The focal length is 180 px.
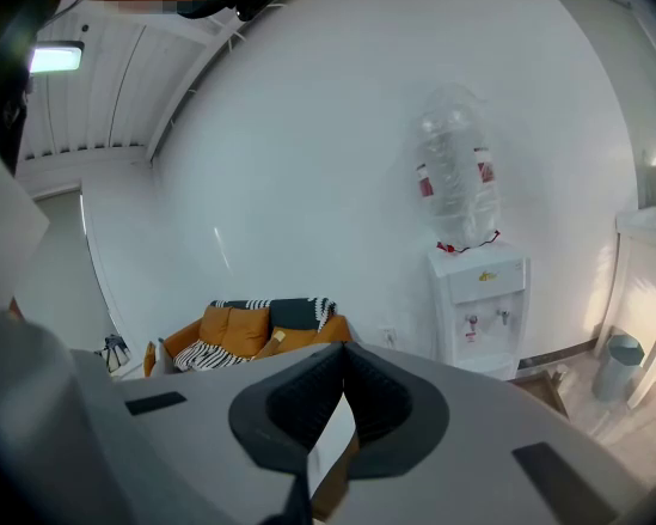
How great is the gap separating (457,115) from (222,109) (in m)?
1.598

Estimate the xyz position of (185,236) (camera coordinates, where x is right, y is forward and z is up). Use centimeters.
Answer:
(-161.5, 176.2, 27.8)

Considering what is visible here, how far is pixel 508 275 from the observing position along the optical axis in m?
0.367

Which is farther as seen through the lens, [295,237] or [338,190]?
[295,237]

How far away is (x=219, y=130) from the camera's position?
1.122 meters

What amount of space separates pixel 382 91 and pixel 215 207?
56.79 inches

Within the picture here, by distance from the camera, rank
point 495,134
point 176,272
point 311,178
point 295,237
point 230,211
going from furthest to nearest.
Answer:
point 176,272
point 230,211
point 295,237
point 311,178
point 495,134

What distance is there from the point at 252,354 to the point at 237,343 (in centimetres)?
20.4

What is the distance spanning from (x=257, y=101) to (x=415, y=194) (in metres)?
1.149

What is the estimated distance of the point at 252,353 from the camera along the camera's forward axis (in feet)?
3.619

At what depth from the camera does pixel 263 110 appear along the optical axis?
2.921 feet

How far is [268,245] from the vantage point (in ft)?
3.861

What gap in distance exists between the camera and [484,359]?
0.481 meters

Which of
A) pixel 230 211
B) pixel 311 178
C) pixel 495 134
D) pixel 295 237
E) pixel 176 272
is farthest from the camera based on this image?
pixel 176 272

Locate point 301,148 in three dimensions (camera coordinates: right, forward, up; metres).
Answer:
(-0.149, 0.857, 0.602)

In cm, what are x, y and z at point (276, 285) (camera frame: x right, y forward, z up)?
(-36.2, 125.0, -16.1)

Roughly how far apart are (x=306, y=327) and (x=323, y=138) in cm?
105.8

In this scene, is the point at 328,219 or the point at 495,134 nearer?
the point at 495,134

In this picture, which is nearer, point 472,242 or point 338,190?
point 472,242

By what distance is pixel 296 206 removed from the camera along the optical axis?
3.209 ft

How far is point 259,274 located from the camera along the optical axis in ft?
4.283

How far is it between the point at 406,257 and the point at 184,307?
8.738ft

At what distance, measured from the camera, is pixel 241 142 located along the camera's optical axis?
1.042 meters
